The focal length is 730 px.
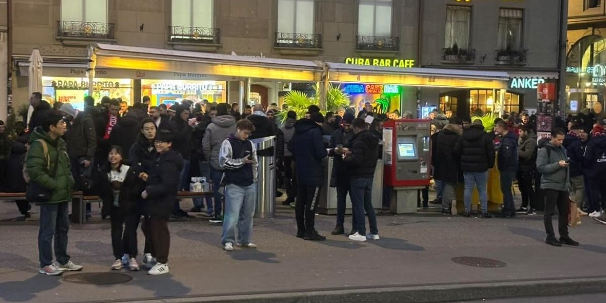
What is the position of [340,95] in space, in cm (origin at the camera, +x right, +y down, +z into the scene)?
(91, -137, 1767)

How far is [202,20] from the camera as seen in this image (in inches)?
1041

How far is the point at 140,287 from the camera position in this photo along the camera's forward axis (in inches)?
296

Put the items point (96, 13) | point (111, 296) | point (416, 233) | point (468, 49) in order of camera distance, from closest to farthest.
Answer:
point (111, 296), point (416, 233), point (96, 13), point (468, 49)

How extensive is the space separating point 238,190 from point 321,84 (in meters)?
9.73

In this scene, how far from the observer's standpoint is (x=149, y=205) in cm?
793

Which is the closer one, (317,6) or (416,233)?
(416,233)

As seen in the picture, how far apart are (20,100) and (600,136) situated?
1865 cm

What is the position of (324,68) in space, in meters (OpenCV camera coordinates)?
(0.55, -2.12, 18.72)

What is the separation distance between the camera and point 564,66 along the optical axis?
1247 inches

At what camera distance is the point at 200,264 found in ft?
28.5

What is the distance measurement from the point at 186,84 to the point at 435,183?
1012 centimetres

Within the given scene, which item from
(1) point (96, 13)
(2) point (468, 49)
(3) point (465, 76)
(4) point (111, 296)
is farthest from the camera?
(2) point (468, 49)

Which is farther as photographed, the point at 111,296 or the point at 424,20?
the point at 424,20

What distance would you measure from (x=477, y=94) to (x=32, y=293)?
25606 millimetres

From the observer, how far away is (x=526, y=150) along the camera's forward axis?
13867mm

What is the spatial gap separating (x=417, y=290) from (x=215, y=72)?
10.3 m

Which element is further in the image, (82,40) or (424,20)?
(424,20)

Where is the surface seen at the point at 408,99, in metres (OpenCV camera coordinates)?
(4.07, -2.02, 28.16)

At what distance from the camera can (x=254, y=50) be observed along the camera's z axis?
27.1 m

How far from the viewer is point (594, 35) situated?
1636 inches

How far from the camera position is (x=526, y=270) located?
9.13 metres

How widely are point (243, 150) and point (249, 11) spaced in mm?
18370
